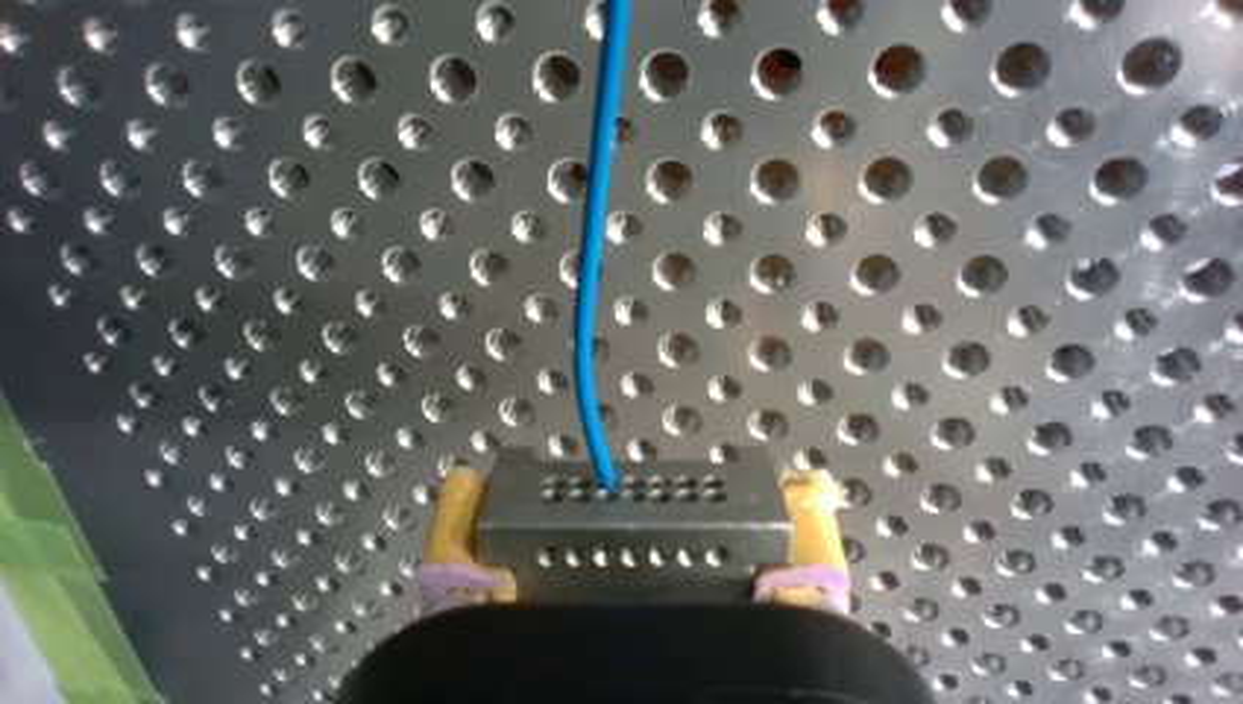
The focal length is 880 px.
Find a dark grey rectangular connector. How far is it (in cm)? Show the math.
Location: (666, 538)
Opposite edges: (479, 525), (790, 525)
Apparent size = 790 − 479 = 311 px
True size ≈ 3.9 cm
Distance from the camera = focal length × true size ÷ apparent size = 880 × 3.9 ÷ 311 = 11.0 cm
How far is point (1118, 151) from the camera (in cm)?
15.4
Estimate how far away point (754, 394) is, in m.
0.198
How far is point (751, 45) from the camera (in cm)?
15.4
